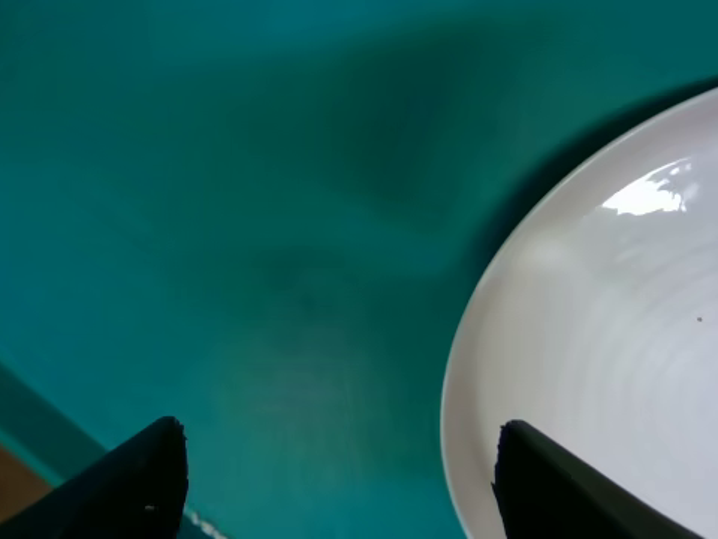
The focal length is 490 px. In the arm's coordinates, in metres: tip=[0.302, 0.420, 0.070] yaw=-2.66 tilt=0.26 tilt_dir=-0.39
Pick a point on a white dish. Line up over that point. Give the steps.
White dish: at (637, 342)
Going straight down, the gripper lands at: (376, 324)
Offset right in the image ≈ 0.081 m
Offset up in the image ≈ -0.001 m
Image right, in the arm's axes = (cos(yaw), sin(yaw)) = (cos(-2.66), sin(-2.66)) = (-0.886, -0.463)
Image up, in the arm's axes = (-sin(yaw), cos(yaw)) = (0.463, -0.886)
Move = offset right × image right + offset up × image up = 0.081 × (-0.886, -0.463) + (-0.001) × (0.463, -0.886) = (-0.072, -0.037) m
New position = tip + move = (0.302, 0.420) + (-0.072, -0.037) = (0.230, 0.383) m
Distance to move = √((-0.072)² + (-0.037)²) = 0.081 m
Lined up already (within 0.02 m)? 0.081 ≥ 0.02, so no
